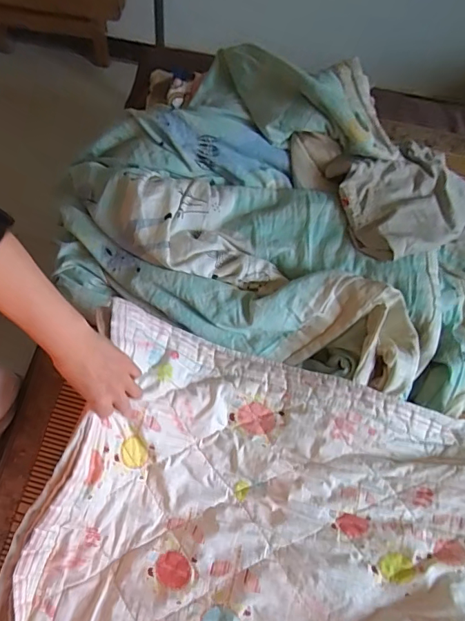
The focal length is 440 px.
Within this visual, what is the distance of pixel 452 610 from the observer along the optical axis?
541 millimetres

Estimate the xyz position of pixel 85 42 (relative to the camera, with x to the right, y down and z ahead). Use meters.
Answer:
(-0.539, -0.941, 1.670)

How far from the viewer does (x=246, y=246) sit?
2.387 feet

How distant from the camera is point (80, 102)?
173.4 cm

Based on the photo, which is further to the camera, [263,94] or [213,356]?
[263,94]

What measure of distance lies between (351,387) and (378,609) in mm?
302

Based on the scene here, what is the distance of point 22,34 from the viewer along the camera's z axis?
5.570 feet

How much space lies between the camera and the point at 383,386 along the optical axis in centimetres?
65.7

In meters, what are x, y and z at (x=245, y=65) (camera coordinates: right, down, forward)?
(0.016, -0.392, 0.786)

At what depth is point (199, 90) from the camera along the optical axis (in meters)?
0.83

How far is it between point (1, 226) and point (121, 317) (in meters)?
0.21

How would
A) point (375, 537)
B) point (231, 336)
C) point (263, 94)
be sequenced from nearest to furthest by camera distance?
point (375, 537), point (231, 336), point (263, 94)

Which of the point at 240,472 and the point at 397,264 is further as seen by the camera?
the point at 397,264

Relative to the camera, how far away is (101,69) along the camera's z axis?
172.4cm

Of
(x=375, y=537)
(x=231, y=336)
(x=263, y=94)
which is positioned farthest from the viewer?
(x=263, y=94)

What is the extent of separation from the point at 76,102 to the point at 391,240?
1.49 meters

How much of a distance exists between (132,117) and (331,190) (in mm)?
364

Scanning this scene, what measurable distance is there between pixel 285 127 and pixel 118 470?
1.940 feet

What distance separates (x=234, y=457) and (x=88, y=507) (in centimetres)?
21.9

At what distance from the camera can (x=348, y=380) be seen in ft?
2.16

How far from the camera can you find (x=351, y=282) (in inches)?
26.71

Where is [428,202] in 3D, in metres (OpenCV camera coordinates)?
(0.312, -0.164, 0.769)
